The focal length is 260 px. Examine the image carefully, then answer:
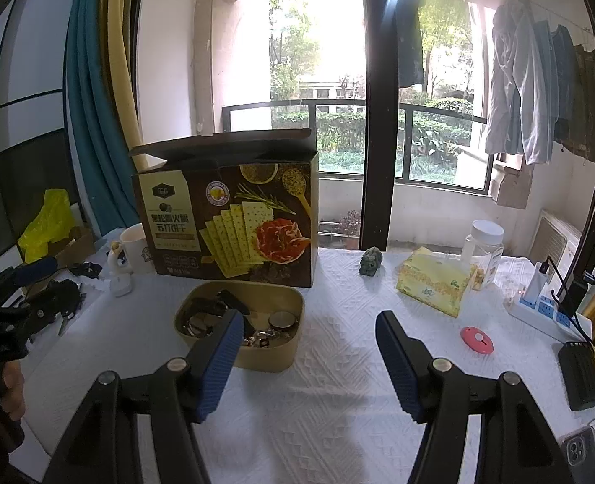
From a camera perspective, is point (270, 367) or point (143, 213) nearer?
point (270, 367)

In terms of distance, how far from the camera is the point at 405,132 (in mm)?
1792

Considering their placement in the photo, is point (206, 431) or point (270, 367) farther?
point (270, 367)

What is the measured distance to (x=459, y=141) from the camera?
171.5cm

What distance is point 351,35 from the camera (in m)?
1.488

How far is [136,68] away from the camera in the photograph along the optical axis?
0.614 metres

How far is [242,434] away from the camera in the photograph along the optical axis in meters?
0.215

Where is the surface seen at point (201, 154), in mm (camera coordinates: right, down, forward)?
(-145, -132, 354)

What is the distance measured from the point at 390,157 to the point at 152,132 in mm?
1635

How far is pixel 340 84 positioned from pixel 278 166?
182.1cm

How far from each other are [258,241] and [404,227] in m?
1.793

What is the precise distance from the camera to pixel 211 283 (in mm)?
374

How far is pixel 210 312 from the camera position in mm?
300

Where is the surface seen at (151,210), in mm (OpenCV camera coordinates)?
(-270, -59, 417)

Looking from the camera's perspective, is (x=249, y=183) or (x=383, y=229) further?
(x=383, y=229)

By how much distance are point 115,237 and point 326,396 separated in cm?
72.2

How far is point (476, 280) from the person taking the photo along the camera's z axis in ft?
1.219
